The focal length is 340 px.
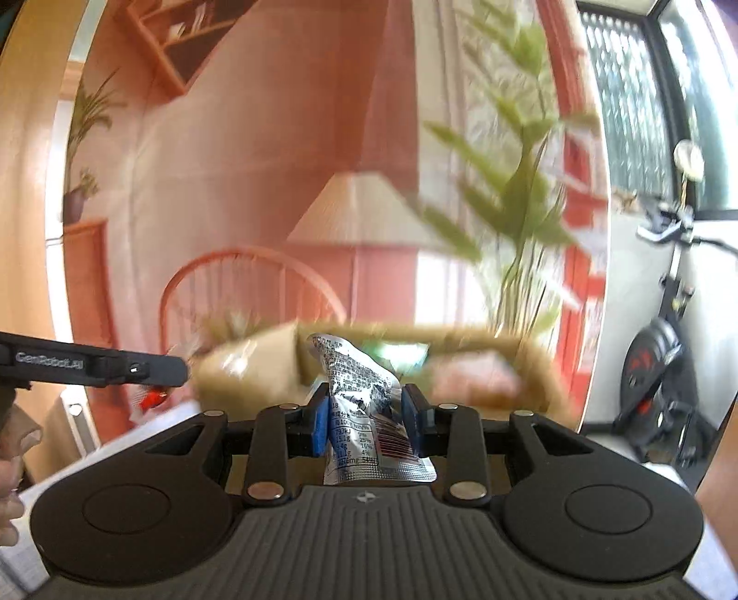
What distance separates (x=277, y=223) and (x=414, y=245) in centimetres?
23.5

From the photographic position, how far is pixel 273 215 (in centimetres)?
56.5

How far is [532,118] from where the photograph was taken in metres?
0.500

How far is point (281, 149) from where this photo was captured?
1.775ft

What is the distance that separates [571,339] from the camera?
57.2 centimetres

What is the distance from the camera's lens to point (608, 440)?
3.729 ft

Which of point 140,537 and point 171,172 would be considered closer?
point 140,537

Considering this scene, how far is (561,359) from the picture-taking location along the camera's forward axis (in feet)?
1.899

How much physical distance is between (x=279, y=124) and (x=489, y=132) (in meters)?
0.363

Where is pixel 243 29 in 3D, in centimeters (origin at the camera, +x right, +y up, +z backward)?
(-24.1, 55.4, -48.9)

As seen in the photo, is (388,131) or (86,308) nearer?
(388,131)

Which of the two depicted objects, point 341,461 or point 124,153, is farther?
point 124,153

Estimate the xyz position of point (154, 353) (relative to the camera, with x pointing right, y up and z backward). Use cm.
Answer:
(-44.7, -9.5, -63.7)

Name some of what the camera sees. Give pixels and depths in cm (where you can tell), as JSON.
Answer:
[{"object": "carton", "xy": [249, 369]}, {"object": "exercise bike", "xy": [664, 369]}, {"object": "creased silver foil pouch", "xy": [364, 396], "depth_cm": 12.8}, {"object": "pleated lampshade", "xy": [364, 207], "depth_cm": 55.4}]

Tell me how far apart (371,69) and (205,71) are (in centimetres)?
33.2

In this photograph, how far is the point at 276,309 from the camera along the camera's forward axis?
59.9 cm

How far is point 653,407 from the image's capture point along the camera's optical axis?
2.877 feet

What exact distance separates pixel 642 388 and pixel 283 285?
127.1 cm
